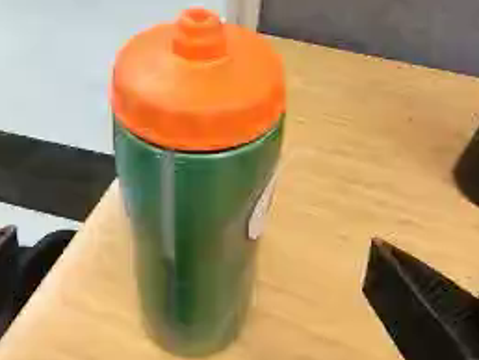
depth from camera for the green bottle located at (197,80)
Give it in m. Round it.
Close to 0.15 m.
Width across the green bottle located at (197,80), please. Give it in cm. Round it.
Probably around 6 cm.
